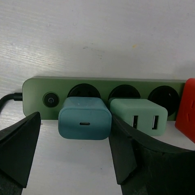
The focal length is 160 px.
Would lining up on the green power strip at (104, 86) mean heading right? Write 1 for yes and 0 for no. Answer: 1
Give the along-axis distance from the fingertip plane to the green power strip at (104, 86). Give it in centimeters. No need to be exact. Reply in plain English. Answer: 3 centimetres ahead.
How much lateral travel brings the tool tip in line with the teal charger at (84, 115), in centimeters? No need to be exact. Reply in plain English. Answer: Maybe 1 centimetre right.
